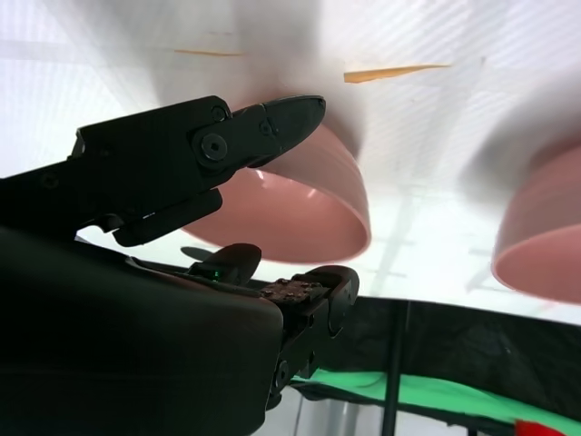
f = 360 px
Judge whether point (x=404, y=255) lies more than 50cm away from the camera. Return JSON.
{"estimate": false}

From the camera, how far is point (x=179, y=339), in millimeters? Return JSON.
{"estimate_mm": 67}

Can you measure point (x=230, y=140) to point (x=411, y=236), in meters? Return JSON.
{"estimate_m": 0.264}

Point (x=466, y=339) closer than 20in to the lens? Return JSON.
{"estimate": false}

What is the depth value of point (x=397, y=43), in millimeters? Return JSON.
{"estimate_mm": 151}

